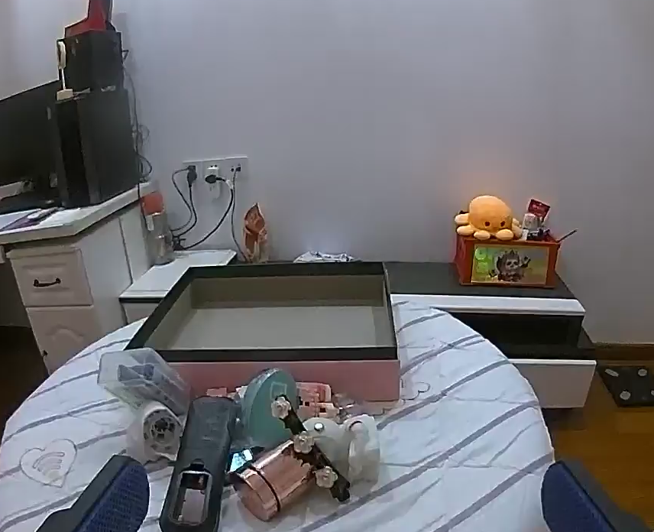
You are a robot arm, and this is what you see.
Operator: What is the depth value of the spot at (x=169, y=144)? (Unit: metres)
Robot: 1.64 meters
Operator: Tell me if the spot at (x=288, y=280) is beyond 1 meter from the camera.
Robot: no
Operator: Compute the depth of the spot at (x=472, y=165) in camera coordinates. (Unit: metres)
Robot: 1.55 meters
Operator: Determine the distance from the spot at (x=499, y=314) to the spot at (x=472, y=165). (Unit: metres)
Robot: 0.54 meters
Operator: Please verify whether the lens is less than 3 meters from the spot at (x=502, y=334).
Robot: yes
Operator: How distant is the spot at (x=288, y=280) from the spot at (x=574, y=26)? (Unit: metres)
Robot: 1.43 meters
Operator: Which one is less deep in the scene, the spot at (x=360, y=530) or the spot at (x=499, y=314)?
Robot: the spot at (x=360, y=530)
